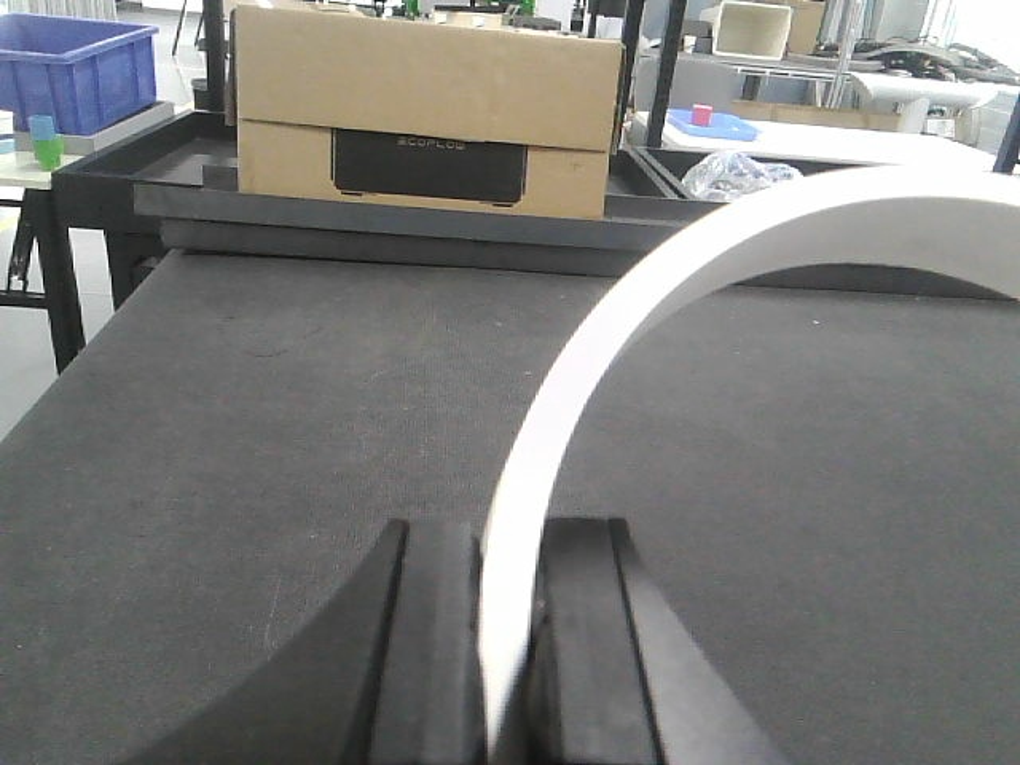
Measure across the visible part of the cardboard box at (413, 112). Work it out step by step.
Real span ≈ 46.0 cm
Edges: (236, 97), (613, 129)
Span in the image = √((613 − 236)² + (129 − 97)²) = 378 px
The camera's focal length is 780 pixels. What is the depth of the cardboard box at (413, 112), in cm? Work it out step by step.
Distance = focal length × real span ÷ span in the image = 780 × 46.0 ÷ 378 = 94.9 cm
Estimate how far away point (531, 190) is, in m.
1.01
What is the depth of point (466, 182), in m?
1.00
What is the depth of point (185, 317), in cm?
83.7
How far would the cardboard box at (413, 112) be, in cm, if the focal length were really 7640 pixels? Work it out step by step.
Distance = focal length × real span ÷ span in the image = 7640 × 46.0 ÷ 378 = 929.7 cm
